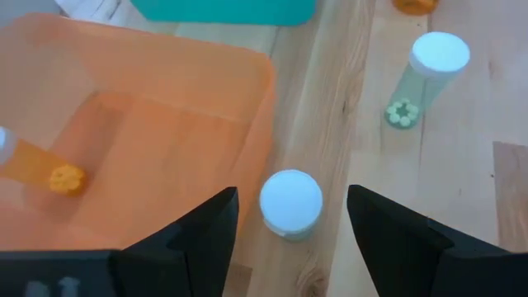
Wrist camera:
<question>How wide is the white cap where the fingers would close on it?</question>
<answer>2.6 cm</answer>
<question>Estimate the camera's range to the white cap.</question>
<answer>11.0 cm</answer>
